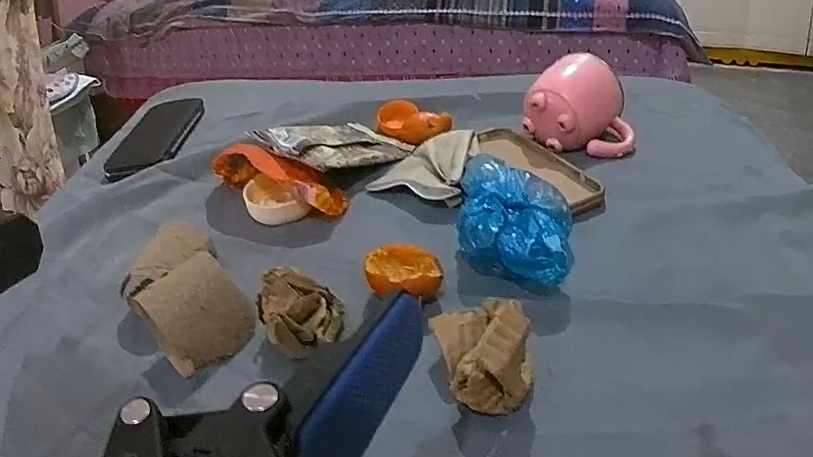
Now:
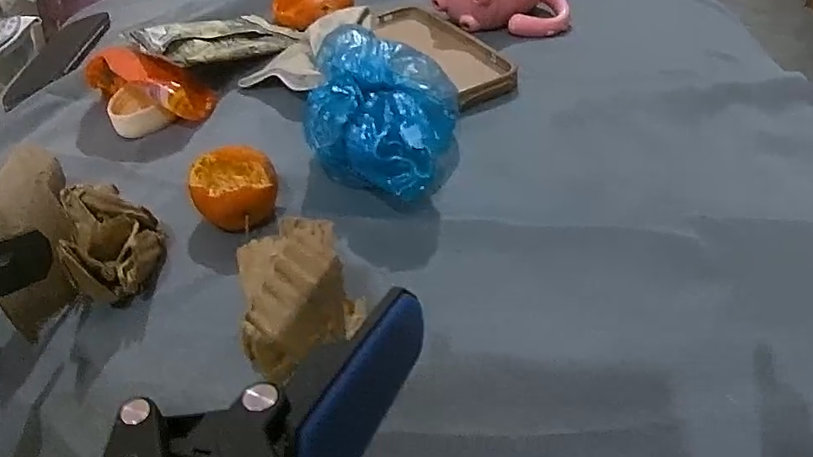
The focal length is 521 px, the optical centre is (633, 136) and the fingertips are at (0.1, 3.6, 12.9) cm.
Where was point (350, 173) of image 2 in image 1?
[496, 267]
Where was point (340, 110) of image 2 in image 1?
[491, 222]
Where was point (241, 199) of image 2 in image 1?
[418, 284]
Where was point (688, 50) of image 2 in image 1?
[727, 170]
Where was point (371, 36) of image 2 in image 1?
[504, 166]
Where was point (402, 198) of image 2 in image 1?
[546, 285]
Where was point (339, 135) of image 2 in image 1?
[493, 240]
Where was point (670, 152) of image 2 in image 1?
[721, 252]
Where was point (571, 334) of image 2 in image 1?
[669, 374]
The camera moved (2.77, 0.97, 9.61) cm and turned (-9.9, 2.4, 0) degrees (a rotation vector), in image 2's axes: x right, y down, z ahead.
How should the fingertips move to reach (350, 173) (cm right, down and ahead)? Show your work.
Same point in image 1: (496, 267)
Lens distortion: too large to triangulate
Depth: about 19.0 cm
Right of the camera: about -11.5 cm
Down from the camera: about 1.5 cm
From the fingertips = (right, down, depth) - fingertips = (-11.5, 1.5, 19.0) - (0.1, 3.6, 12.9) = (-11.6, -2.1, 6.1) cm
Between the fingers? no
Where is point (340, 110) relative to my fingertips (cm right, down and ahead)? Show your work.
Same point in image 1: (491, 222)
Lens distortion: too large to triangulate
Depth: about 18.7 cm
Right of the camera: about -11.9 cm
Down from the camera: about -1.0 cm
From the fingertips = (right, down, depth) - fingertips = (-11.9, -1.0, 18.7) - (0.1, 3.6, 12.9) = (-12.0, -4.6, 5.8) cm
Between the fingers? no
